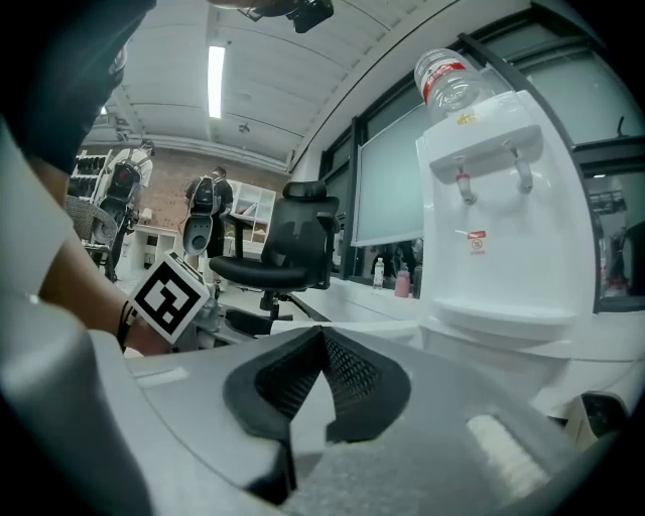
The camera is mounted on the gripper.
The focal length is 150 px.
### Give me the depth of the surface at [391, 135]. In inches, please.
46.3 in

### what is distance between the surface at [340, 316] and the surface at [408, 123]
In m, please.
1.714 m

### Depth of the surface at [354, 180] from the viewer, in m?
1.533 m

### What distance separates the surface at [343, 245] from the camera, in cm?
148.9 cm

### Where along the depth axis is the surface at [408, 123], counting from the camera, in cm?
99.8 cm

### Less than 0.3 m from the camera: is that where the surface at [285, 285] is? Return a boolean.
False

